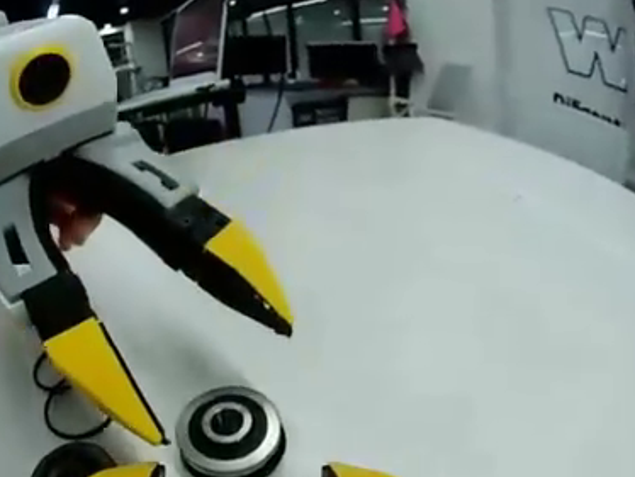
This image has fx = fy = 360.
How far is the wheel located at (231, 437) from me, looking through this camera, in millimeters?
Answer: 111 mm
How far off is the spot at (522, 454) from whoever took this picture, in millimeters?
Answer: 125 mm
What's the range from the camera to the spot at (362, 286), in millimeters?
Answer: 238 mm
